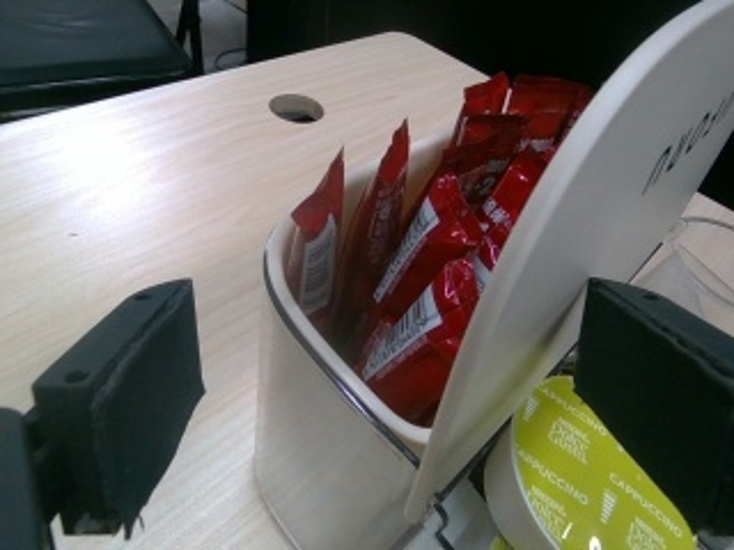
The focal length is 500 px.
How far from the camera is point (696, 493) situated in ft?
0.23

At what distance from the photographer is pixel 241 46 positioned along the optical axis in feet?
5.37

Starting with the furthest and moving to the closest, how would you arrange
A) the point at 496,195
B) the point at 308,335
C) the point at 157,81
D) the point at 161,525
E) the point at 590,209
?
the point at 157,81, the point at 161,525, the point at 496,195, the point at 308,335, the point at 590,209

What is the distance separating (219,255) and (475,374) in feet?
0.83

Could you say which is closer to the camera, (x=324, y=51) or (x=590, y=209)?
(x=590, y=209)

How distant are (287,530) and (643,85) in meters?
0.20

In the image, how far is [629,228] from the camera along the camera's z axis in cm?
9.5

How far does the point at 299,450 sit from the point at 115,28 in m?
1.05

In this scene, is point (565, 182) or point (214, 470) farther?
point (214, 470)

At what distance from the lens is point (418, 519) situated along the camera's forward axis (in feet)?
0.34

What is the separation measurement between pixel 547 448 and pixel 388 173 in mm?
82

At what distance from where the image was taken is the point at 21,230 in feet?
0.93

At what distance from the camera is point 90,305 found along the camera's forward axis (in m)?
0.26

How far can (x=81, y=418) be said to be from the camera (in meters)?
0.06

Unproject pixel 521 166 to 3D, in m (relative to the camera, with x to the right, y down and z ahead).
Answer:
(0.050, -0.035, 0.165)

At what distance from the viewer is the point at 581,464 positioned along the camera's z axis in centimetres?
12.9

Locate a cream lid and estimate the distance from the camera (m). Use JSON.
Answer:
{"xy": [595, 216], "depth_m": 0.083}

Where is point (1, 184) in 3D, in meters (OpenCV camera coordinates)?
(-0.234, -0.058, 0.303)
